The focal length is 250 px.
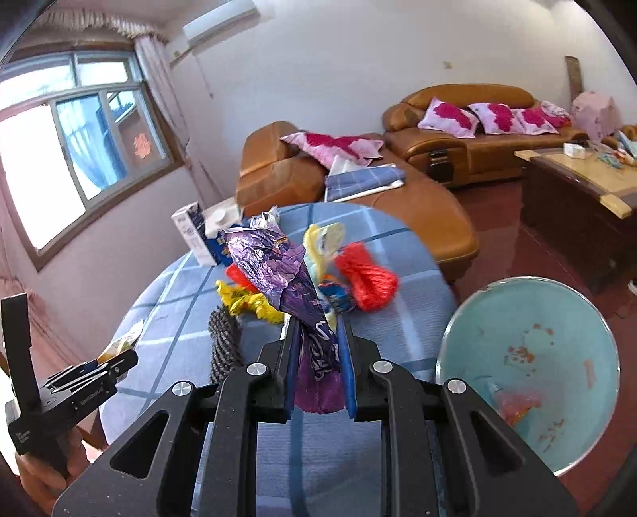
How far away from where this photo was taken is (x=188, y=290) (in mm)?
419

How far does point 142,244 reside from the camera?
1497 mm

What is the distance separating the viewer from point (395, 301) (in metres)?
0.238

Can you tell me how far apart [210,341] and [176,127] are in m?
2.521

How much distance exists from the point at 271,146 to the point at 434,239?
1.055 m

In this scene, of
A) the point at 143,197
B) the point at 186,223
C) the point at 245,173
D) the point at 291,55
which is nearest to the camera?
the point at 186,223

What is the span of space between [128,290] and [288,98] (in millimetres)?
2235

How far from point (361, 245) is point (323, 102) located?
7.868 feet

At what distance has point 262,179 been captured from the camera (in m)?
1.178

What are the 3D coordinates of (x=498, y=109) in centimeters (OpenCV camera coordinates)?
(169.4, -140.3, 145.7)

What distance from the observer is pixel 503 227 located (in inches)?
45.17

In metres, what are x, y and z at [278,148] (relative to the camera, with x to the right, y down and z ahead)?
(-0.211, -0.639, 1.291)

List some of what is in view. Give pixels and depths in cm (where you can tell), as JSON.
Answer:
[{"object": "low table", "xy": [581, 187]}, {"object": "crumpled purple foil wrapper", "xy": [287, 278], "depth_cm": 12.7}, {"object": "pale blue bin", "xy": [534, 370]}]

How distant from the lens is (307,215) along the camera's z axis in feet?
1.610

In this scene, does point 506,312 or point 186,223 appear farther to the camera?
point 186,223

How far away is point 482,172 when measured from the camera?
1.471 metres

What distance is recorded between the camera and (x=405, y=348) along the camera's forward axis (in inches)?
7.52

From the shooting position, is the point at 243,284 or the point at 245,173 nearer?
the point at 243,284
